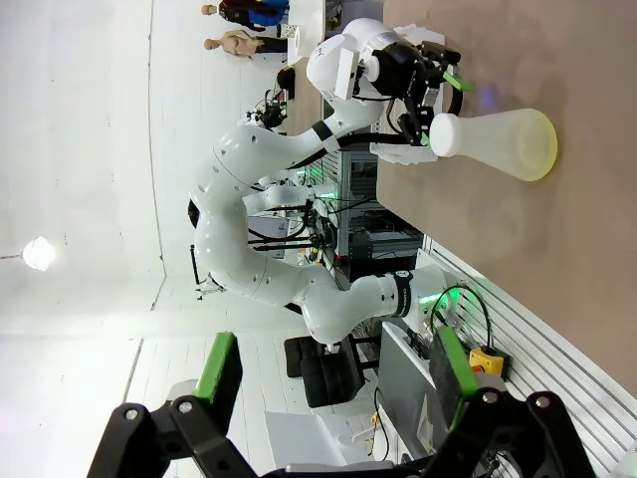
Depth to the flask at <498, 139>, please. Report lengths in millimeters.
386 millimeters
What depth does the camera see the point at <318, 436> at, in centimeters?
123.0 centimeters
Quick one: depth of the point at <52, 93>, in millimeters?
3248 millimeters
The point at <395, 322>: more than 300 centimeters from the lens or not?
no
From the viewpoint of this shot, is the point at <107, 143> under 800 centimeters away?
yes
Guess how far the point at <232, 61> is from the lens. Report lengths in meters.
3.957 meters
